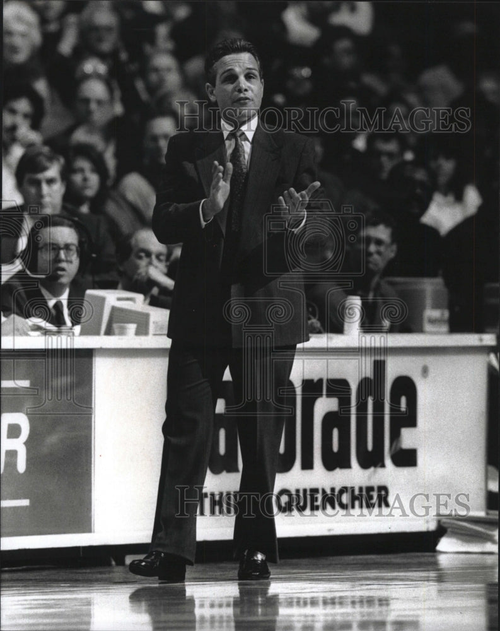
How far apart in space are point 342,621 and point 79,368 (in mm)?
2375

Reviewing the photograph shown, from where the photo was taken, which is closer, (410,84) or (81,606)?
(81,606)

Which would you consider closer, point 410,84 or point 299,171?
point 299,171

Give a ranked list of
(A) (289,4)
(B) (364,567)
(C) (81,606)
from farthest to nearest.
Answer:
(A) (289,4) → (B) (364,567) → (C) (81,606)

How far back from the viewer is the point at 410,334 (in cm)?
902

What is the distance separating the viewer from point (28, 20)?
10602 mm

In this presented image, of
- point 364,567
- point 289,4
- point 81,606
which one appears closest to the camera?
point 81,606

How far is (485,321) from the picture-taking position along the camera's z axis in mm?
9703

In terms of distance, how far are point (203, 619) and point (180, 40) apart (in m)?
4.62

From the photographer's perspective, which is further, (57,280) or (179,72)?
(179,72)

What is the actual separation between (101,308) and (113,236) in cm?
122

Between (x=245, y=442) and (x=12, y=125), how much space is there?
3.66 m

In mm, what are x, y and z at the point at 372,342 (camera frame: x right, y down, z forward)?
(489, 107, 8898)

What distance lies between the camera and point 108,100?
10789 millimetres

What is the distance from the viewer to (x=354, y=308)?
8.96 meters

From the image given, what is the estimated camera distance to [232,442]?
28.2ft

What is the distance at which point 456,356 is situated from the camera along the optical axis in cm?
920

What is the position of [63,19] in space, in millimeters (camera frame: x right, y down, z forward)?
(-892, -1420, 10734)

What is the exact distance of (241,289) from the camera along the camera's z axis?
7.25 metres

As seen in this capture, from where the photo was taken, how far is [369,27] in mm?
9930

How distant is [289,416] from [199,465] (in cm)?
152

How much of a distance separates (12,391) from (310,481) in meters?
1.33

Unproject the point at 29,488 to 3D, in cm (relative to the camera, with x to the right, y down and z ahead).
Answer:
(-80, 63, 812)
